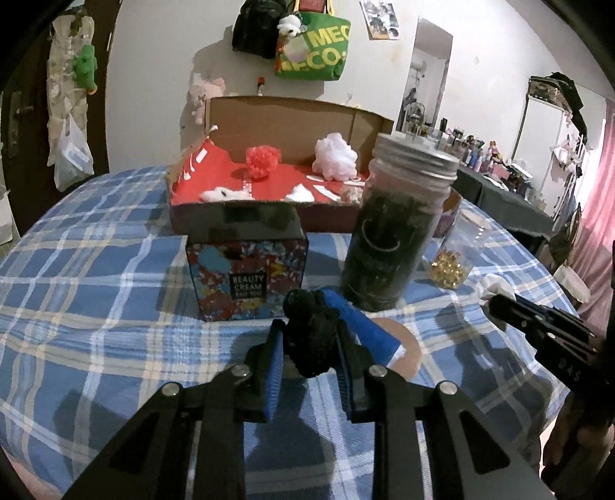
In this image, is point (433, 177) over 5.7 centimetres away from the camera? Return a boolean.
True

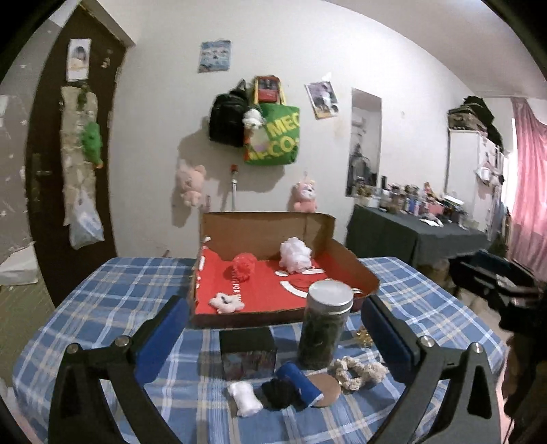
In this image, is point (336, 147) over 70 centimetres away from the camera? Return a boolean.
True

